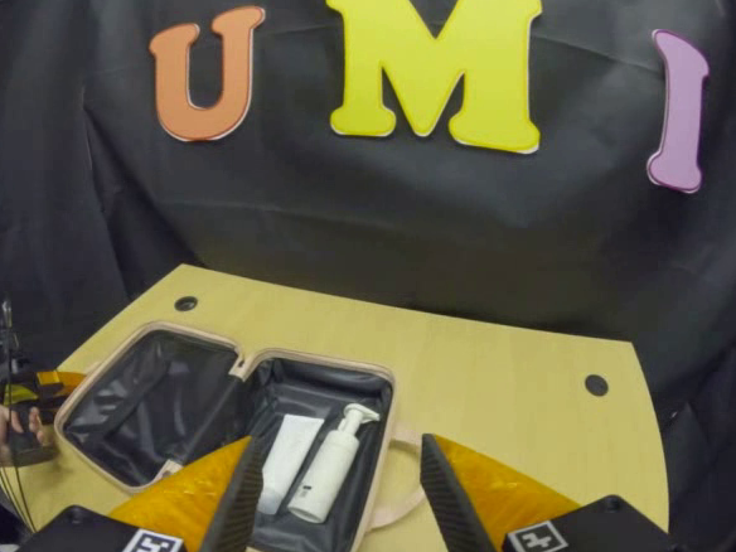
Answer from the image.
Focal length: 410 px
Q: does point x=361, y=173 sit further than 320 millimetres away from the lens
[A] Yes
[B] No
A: A
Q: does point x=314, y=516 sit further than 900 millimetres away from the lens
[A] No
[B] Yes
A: A
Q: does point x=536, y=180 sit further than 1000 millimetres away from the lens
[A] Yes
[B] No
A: B
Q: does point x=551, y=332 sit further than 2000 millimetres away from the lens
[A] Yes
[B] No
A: B
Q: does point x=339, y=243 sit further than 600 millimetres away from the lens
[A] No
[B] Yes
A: B
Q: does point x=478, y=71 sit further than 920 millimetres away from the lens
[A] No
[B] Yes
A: A
